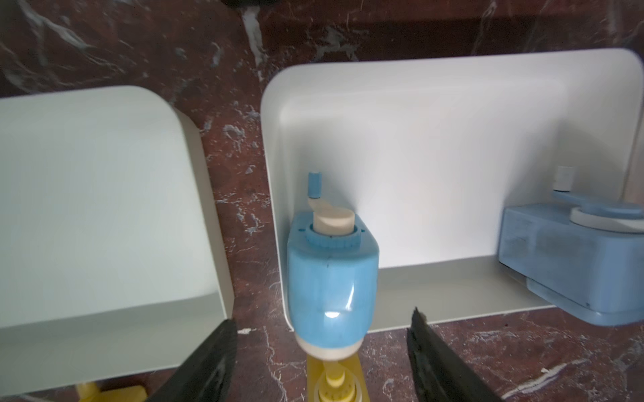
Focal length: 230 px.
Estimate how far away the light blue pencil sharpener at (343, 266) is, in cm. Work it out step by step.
Actual size ~ 5.1 cm
Opposite edges: (288, 266), (377, 266)
Apparent size = 377 - 288 = 89 px
Depth = focal length * actual size / apparent size = 230 * 5.1 / 89 = 13.2 cm
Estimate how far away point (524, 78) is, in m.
0.179
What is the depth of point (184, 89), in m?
0.170
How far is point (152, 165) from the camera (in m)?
0.177
